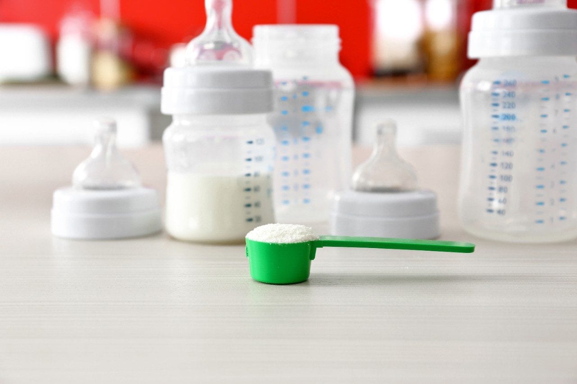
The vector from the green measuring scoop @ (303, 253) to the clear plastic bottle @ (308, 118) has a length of 0.185 m.
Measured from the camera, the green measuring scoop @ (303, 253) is 0.581 m away.
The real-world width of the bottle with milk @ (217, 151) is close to 0.064 m.
